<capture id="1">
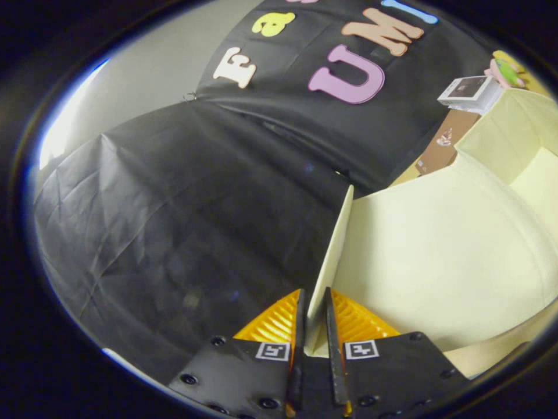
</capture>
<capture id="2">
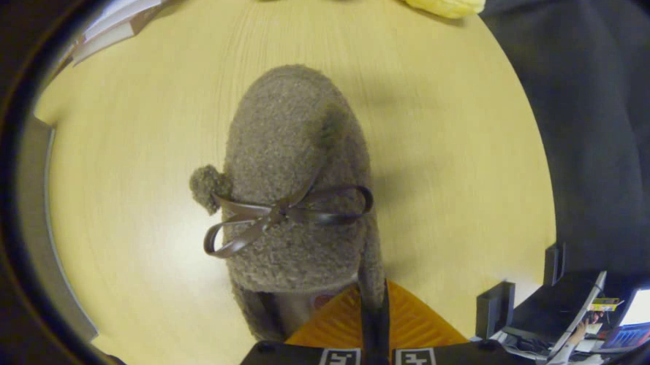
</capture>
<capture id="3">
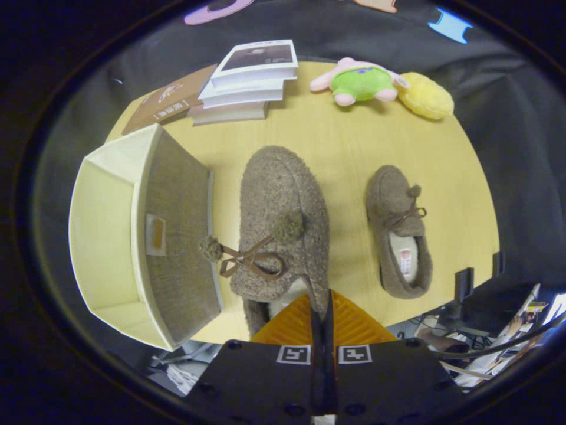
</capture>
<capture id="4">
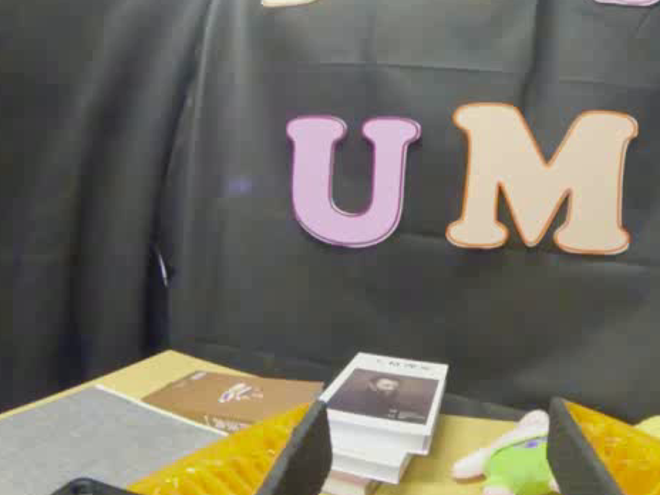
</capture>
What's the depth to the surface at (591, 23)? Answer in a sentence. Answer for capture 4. The distance from the camera to the surface at (591, 23) comes out to 74.2cm.
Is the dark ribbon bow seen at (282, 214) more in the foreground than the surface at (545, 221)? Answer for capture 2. yep
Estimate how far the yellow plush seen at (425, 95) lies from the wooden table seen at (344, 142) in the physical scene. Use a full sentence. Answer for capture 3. The straight-line distance between the wooden table seen at (344, 142) and the yellow plush seen at (425, 95) is 28.0cm.
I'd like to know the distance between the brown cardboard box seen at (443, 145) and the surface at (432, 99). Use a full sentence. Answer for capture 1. The surface at (432, 99) lies at a distance from the brown cardboard box seen at (443, 145) of about 40.0cm.
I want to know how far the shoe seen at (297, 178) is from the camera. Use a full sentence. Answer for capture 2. From where the picture was taken, the shoe seen at (297, 178) is about 11.0cm away.
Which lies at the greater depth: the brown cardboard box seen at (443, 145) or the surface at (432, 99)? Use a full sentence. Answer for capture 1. Between the brown cardboard box seen at (443, 145) and the surface at (432, 99), the more distant from the lens is the surface at (432, 99).
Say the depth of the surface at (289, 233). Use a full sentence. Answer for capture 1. Judging by eye, the surface at (289, 233) is 56.8cm from the camera.
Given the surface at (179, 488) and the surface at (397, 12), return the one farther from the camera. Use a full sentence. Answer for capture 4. Ranking the surface at (179, 488) and the surface at (397, 12) by depth, the farther comes out as the surface at (397, 12).
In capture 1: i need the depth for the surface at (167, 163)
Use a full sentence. Along the camera's viewing axis, the surface at (167, 163) is 57.5cm out.
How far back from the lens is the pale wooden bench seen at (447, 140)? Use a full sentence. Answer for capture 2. Looking through the camera, the pale wooden bench seen at (447, 140) is about 21.5cm away.
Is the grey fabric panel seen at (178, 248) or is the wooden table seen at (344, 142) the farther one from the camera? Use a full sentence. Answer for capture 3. In terms of distance to the camera, between the grey fabric panel seen at (178, 248) and the wooden table seen at (344, 142) the larger belongs to the wooden table.
